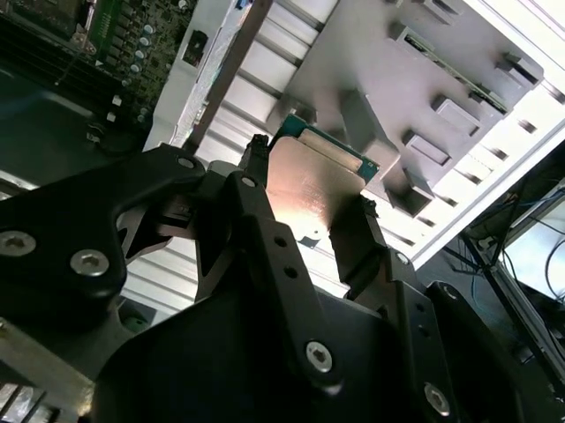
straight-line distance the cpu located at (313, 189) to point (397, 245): 38.4 cm
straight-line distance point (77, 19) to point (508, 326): 217.4 cm
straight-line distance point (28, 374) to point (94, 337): 1.2 cm
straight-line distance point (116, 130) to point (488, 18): 39.0 cm
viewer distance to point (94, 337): 6.2 cm
